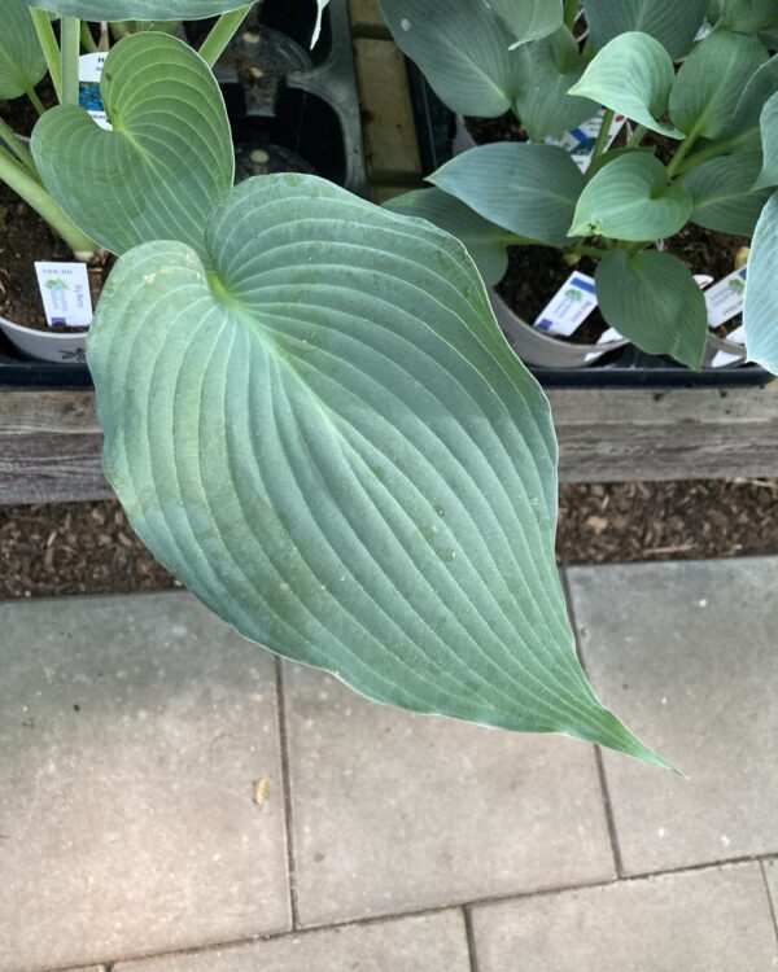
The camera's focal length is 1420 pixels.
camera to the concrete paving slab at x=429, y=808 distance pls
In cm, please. It's 171.7 cm away.
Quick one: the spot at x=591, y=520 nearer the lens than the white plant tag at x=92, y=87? No.
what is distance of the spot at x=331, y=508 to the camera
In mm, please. The camera is 1098 mm from the spot at x=331, y=508.
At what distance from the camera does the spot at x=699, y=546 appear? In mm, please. Maybe 1898 mm.
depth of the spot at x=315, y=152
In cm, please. It's 164.6 cm away.
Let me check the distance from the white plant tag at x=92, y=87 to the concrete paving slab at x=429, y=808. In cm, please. Somewhere around 91.0 cm.
